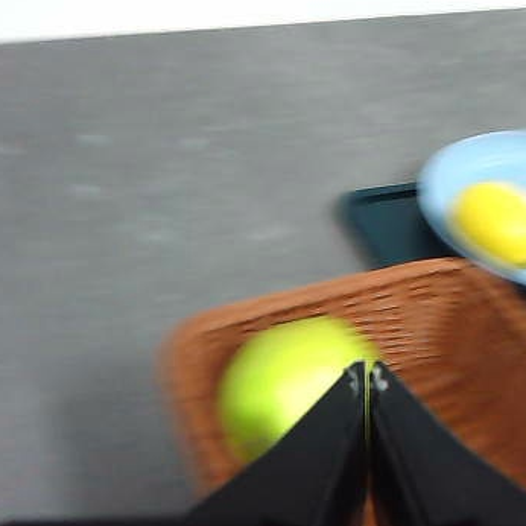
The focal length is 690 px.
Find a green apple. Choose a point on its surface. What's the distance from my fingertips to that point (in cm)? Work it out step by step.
Where the fingertips would meet: at (366, 385), depth ≈ 13.3 cm
Green apple: at (288, 383), depth ≈ 30.8 cm
Ahead = object depth - fingertip depth = 30.8 - 13.3 = 17.5 cm
Right of the fingertips ≈ -3.5 cm
Down from the fingertips ≈ 3.5 cm
Distance = √(ahead² + right² + down²) = √(17.5² + (-3.5)² + 3.5²) = 18.2 cm
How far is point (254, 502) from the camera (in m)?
0.082
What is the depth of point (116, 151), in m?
0.580
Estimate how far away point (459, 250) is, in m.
0.483
